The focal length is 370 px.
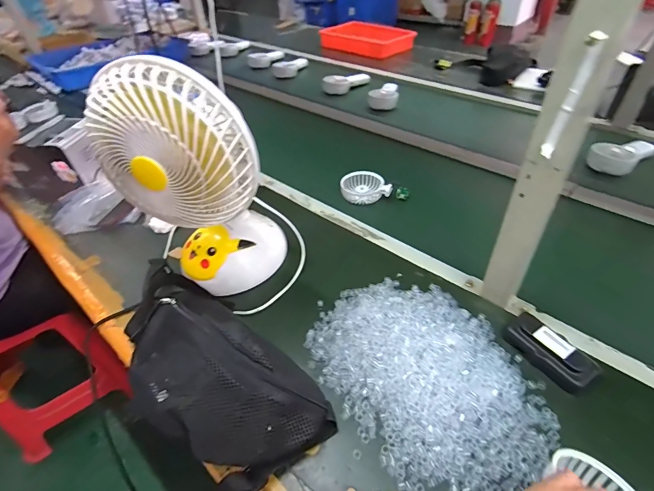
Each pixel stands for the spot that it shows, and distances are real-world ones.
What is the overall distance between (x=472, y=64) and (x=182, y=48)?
3.878ft

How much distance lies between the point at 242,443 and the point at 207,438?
37 mm

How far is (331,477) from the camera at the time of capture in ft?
1.30

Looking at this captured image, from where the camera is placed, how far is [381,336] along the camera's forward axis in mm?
494

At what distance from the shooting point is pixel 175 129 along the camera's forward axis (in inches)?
15.44

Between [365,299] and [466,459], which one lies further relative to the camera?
[365,299]

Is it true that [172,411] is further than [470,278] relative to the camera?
No

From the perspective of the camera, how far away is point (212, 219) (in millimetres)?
486

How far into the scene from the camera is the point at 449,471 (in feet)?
1.26

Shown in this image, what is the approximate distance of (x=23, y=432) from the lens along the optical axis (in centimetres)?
105.5

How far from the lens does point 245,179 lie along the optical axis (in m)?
0.45

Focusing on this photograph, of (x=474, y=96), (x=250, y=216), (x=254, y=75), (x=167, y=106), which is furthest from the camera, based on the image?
(x=254, y=75)

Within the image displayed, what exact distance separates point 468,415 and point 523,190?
0.26m

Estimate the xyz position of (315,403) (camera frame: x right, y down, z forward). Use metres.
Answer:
(-0.013, 0.178, 0.420)

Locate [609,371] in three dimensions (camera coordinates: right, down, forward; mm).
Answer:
(330, 148, 435)

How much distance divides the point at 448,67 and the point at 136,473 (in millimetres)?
1693

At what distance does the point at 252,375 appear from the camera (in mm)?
413

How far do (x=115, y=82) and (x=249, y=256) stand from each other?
291mm

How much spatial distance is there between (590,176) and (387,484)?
0.86m

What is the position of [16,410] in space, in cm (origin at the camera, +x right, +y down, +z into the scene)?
(-86.1, 45.8, 103.2)

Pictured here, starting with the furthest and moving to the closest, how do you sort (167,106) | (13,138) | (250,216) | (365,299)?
(13,138)
(250,216)
(365,299)
(167,106)

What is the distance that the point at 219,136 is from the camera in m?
0.40

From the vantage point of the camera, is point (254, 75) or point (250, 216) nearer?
point (250, 216)
